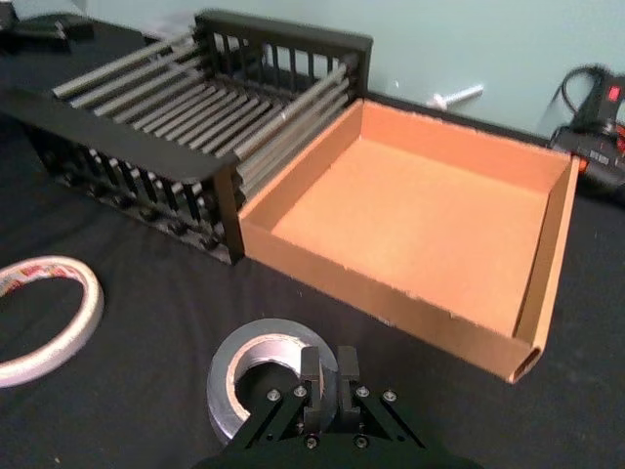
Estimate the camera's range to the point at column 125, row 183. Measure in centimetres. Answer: ~31.9 centimetres
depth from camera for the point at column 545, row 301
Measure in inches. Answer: ~8.4 inches
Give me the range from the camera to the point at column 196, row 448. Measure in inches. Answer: ~7.8 inches
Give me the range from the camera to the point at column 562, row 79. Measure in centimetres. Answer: ~37.7 centimetres
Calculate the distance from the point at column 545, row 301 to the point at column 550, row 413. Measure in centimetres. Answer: ~6.1 centimetres
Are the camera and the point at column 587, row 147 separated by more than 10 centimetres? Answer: yes
